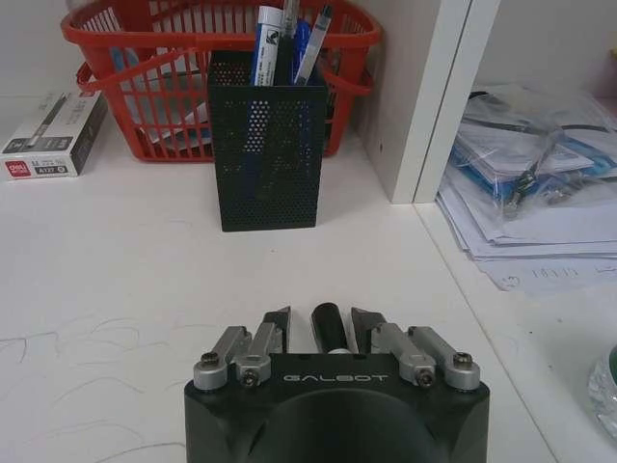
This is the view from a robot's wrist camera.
Prompt: What distance is there between the spot at pixel [256, 190] and the spot at pixel [466, 116]?
a) 40.4cm
b) 21.8cm
Response: b

Prompt: Estimate how far the spot at pixel [100, 100] lies from the spot at pixel [153, 56] in the physical scene.
a) 12.2cm
b) 38.6cm
c) 17.9cm
d) 26.3cm
Response: c

Prompt: How far is the spot at pixel [155, 193] from the spot at pixel [294, 342]?
a) 68.0cm
b) 35.2cm
c) 18.3cm
Response: c

Prompt: Estimate the camera's range to the spot at pixel [14, 299].
a) 22.8cm
b) 11.2cm
Response: a

Prompt: depth of the spot at pixel [155, 193]
a) 88.3cm
b) 44.4cm
c) 62.7cm
d) 31.5cm
Response: d

